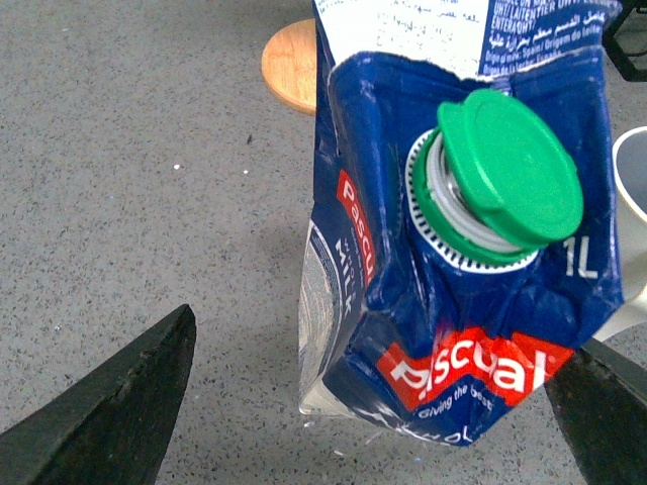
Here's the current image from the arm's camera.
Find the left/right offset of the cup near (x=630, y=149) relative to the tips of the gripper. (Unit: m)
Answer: Right 0.164m
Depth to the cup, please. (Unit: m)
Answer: 0.226m
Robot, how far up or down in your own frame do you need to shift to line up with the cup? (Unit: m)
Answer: Up 0.003m
